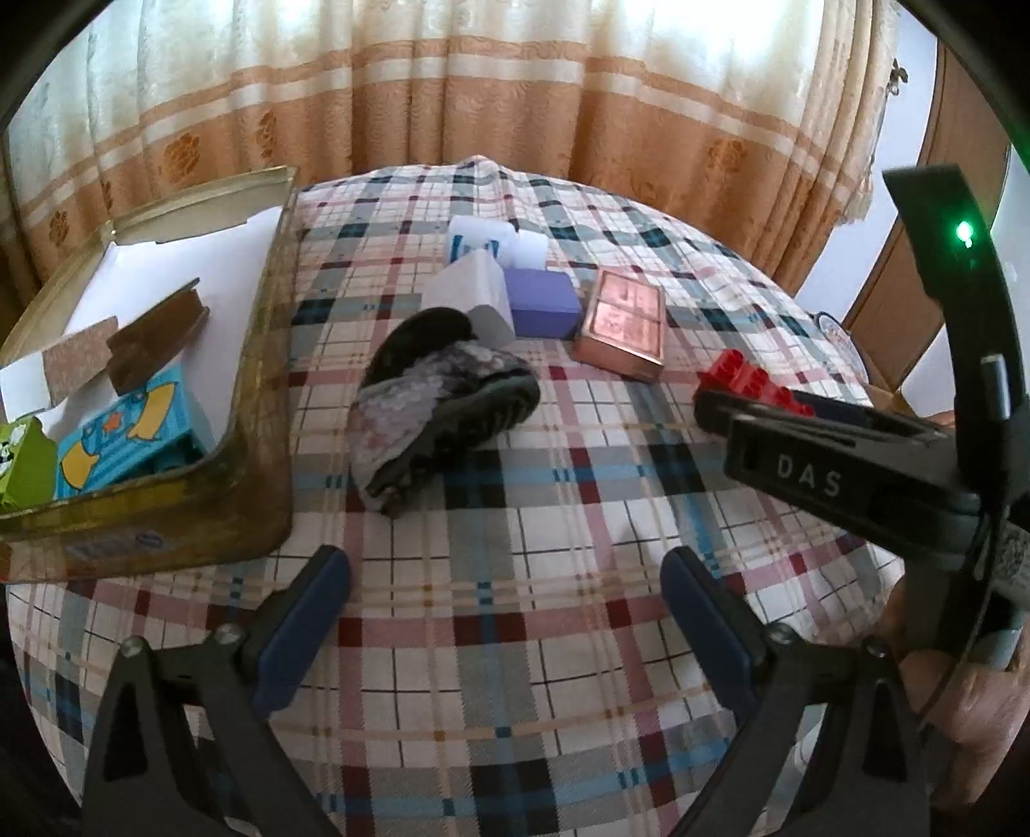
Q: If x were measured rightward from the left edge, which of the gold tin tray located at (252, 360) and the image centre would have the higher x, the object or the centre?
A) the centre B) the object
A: A
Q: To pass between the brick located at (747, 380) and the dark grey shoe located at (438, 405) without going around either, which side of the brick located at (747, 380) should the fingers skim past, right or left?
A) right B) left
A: B
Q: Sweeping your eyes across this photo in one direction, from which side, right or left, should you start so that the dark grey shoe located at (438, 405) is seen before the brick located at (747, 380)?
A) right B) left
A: B
